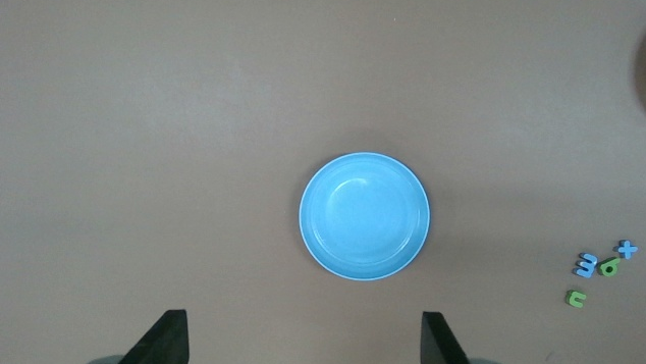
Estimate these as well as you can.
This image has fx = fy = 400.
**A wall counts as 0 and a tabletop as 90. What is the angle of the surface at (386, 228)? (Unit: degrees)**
89

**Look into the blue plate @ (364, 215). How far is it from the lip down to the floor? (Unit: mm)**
21

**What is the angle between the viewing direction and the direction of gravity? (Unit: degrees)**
5

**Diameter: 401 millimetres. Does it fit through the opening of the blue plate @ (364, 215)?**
Nope.

